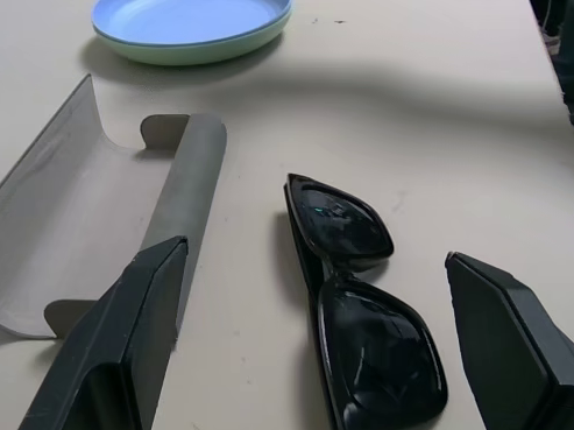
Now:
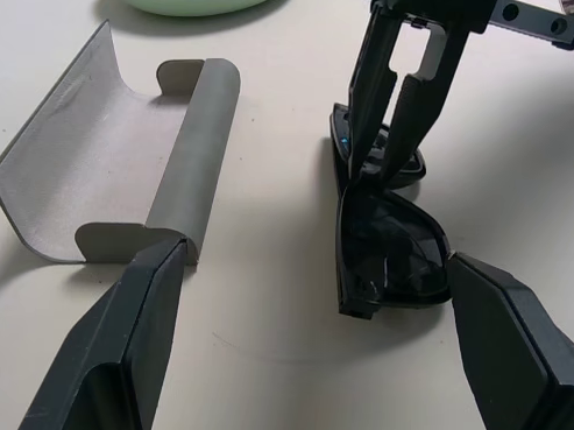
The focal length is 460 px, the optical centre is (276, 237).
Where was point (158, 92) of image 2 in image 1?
[142, 146]
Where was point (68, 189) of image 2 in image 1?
[41, 254]
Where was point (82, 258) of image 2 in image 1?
[52, 334]
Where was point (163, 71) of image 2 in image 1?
[147, 126]
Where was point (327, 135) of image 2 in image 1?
hidden
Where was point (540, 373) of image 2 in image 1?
on the gripper
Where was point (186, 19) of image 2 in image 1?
[174, 68]
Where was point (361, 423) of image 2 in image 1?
out of view
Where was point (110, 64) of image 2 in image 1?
[91, 120]
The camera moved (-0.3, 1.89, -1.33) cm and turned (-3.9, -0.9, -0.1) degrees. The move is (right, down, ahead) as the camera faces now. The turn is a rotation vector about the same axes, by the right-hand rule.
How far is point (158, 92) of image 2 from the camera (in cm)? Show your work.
Match in image 1: (142, 146)
Lens distortion: small
Without the rotation = (142, 146) rotated by (3.9, 0.9, 0.1) degrees = (148, 113)
Parallax in y = 113 - 92 = 21 px
Pixels from centre = 113 - 237 = -124 px
Depth = (focal length × move down - pixels from centre × move ahead) / parallax = (460 × 1.89 - (-124) × (-1.33)) / 21 = (869.4 - 164.92) / 21 = 704.48 / 21 = 33.5 cm
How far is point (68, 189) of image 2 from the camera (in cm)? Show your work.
Match in image 1: (41, 254)
Lens distortion: small
Without the rotation = (41, 254) rotated by (3.9, 0.9, 0.1) degrees = (50, 222)
Parallax in y = 222 - 189 = 33 px
Pixels from centre = 222 - 237 = -15 px
Depth = (focal length × move down - pixels from centre × move ahead) / parallax = (460 × 1.89 - (-15) × (-1.33)) / 33 = (869.4 - 19.95) / 33 = 849.45 / 33 = 25.7 cm
